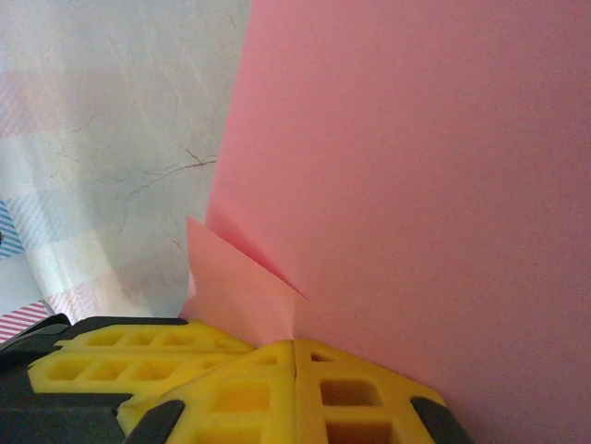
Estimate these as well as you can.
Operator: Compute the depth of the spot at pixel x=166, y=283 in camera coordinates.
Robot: ~148 millimetres
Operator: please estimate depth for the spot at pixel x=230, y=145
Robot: ~87 millimetres
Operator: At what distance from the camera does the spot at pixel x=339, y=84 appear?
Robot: ~60 millimetres
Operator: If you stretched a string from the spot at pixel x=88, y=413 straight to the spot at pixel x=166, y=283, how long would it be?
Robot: ~69 millimetres
